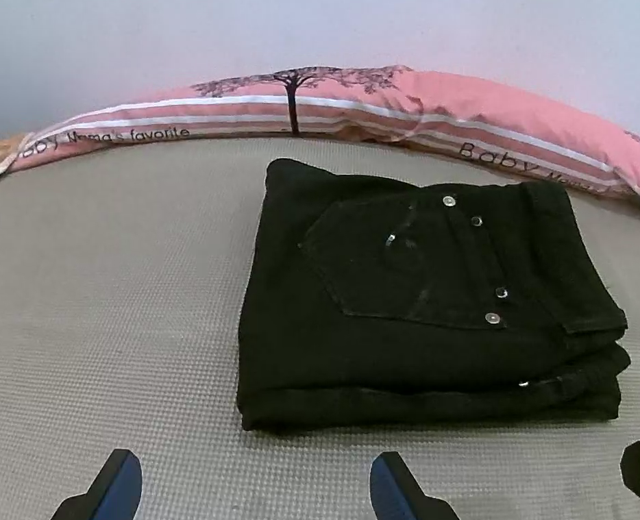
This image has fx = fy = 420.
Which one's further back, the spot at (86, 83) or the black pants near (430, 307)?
The spot at (86, 83) is deeper.

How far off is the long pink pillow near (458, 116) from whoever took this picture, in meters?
The camera is 0.412 m from the long pink pillow near (458, 116).

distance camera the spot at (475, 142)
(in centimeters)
Close to 43.2 cm.

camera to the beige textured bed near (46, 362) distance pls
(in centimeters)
Roughly 25.2 cm.

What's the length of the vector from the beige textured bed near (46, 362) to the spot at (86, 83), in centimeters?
roughly 56.4 cm

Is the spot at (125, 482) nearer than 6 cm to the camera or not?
no

